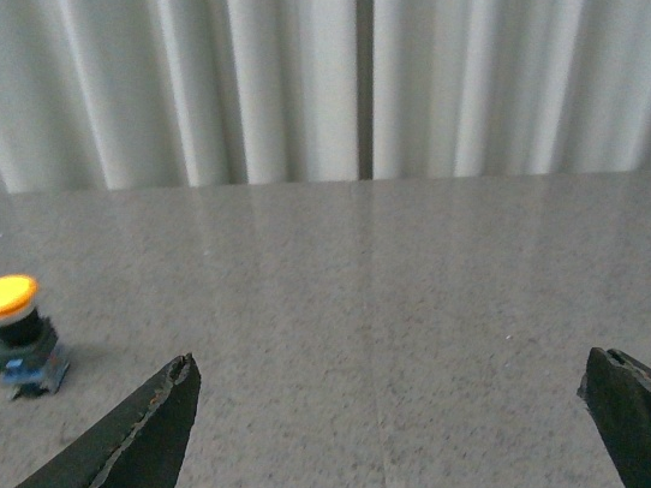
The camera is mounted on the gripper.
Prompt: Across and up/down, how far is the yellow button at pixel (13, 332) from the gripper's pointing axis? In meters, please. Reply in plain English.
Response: The sideways and vertical offset from the gripper's axis to the yellow button at pixel (13, 332) is 0.211 m left and 0.118 m down.

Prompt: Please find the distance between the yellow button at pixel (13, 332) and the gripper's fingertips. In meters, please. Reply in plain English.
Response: The yellow button at pixel (13, 332) is located 0.287 m from the end effector's fingertips.

